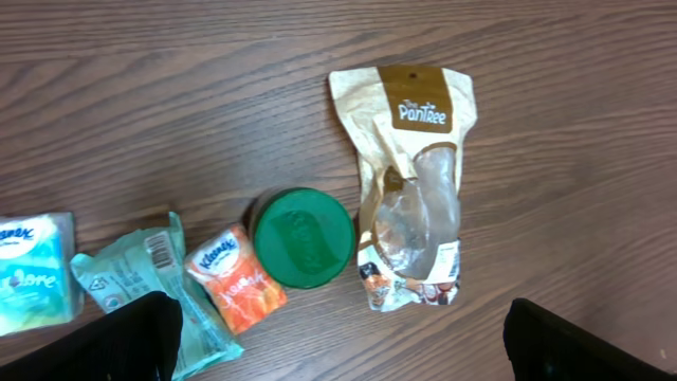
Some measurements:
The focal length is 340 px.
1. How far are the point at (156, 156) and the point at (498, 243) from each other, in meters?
~0.34 m
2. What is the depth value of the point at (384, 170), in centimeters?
~30 cm
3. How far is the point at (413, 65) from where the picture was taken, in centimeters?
~33 cm
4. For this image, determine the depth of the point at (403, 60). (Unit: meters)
~0.33 m
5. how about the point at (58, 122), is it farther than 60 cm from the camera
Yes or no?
No
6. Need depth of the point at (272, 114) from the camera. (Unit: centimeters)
~29 cm
